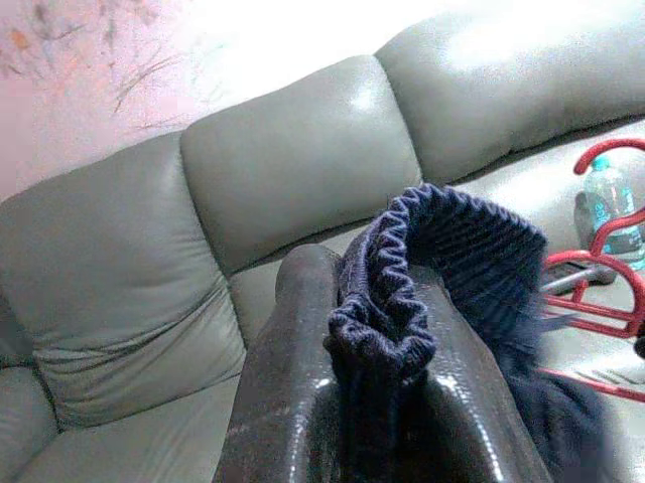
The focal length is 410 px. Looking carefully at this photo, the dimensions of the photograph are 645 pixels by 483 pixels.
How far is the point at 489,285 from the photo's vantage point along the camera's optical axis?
0.11m

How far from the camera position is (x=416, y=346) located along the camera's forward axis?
5.8 cm

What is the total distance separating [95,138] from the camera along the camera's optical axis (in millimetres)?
1082

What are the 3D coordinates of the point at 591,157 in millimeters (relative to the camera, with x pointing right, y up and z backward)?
(499, 158, -764)

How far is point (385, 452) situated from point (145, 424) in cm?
96.6

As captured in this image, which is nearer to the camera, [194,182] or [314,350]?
[314,350]

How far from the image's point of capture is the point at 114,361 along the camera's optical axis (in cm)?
90.1

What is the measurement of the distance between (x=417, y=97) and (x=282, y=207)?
373 mm

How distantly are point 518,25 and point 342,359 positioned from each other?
973mm

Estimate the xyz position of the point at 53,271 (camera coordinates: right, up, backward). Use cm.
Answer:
(-59.2, -6.6, -88.6)

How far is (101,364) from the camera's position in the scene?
0.90 metres

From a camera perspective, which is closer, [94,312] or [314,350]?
[314,350]

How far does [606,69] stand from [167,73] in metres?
0.99

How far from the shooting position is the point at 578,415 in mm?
120

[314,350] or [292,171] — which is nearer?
[314,350]

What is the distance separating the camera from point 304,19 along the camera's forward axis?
99.7 centimetres

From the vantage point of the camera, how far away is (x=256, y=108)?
893 mm

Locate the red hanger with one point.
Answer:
(609,313)
